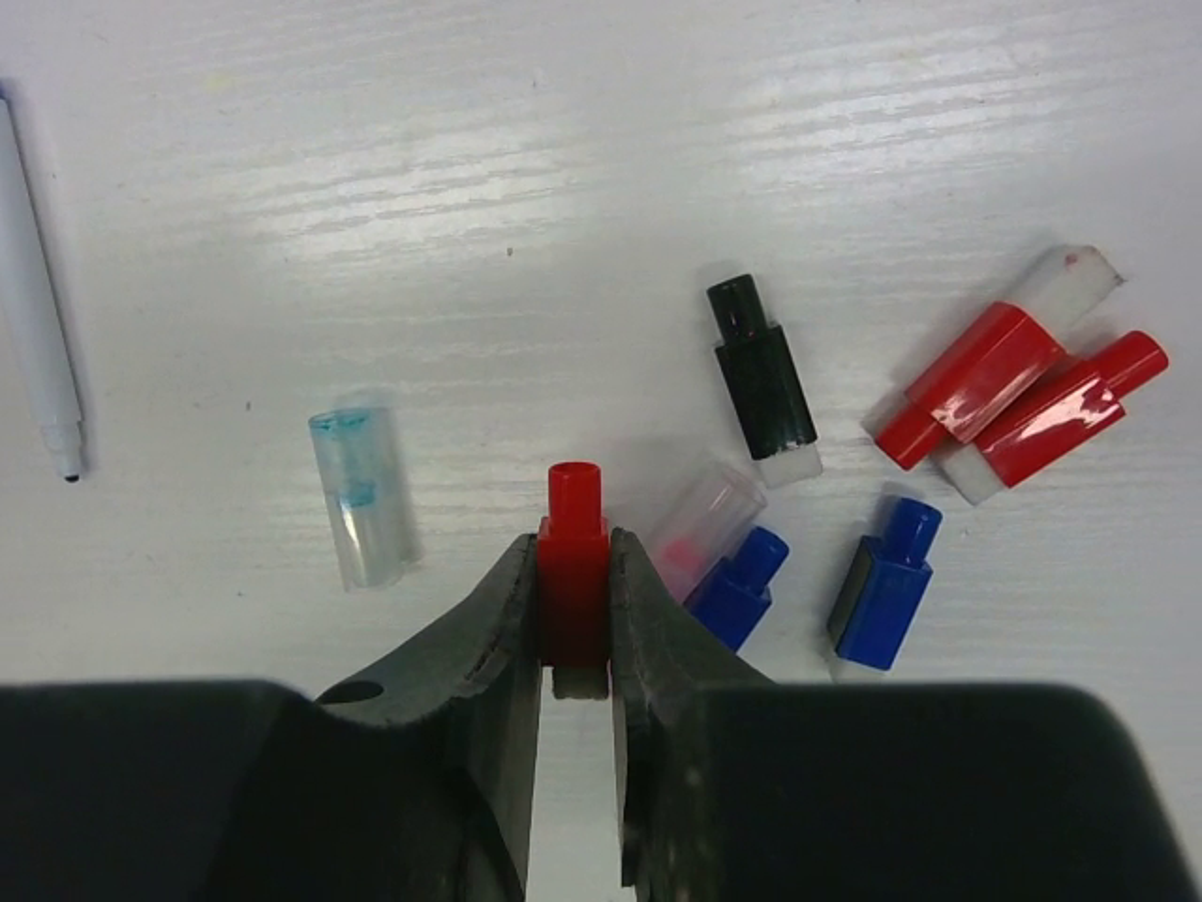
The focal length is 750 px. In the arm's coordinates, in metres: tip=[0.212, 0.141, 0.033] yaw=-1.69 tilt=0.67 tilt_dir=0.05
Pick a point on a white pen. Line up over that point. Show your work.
White pen: at (27, 295)
Going straight down, the gripper lands at: (578, 552)
Gap right in the image: about -0.117 m
Gap up in the image: about 0.052 m
Image right, in the arm's axes = (cos(yaw), sin(yaw)) = (cos(-1.69), sin(-1.69)) = (-0.119, -0.993)
Image up, in the arm's axes = (-sin(yaw), cos(yaw)) = (0.993, -0.119)
Move = gap right * image right + gap up * image up = -0.117 * (-0.119, -0.993) + 0.052 * (0.993, -0.119) = (0.066, 0.110) m
New position = tip + move = (0.212, 0.141) + (0.066, 0.110) = (0.278, 0.251) m
Distance to move = sqrt(0.066^2 + 0.110^2) = 0.128 m
Lined up before the move (within 0.02 m)? 0.128 >= 0.02, so no
